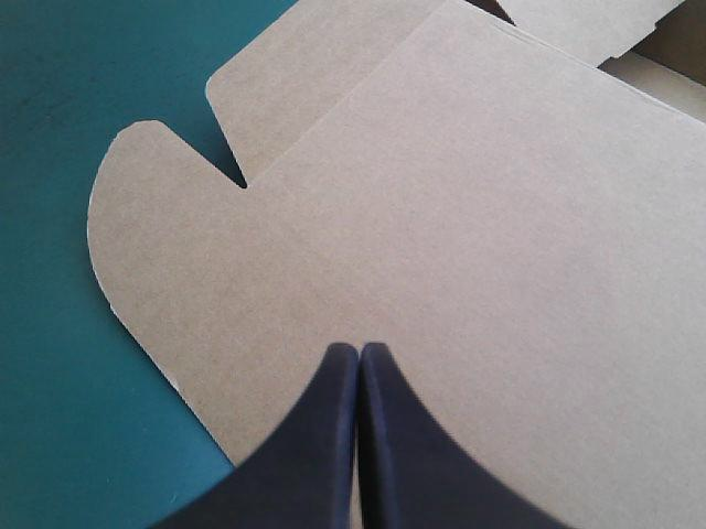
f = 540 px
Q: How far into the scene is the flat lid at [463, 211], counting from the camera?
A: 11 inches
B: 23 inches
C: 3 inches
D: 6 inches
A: A
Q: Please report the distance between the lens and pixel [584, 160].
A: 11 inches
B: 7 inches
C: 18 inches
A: A
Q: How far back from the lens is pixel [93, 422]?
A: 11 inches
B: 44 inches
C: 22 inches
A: A
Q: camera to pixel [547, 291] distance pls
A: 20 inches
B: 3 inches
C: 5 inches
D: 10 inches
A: D
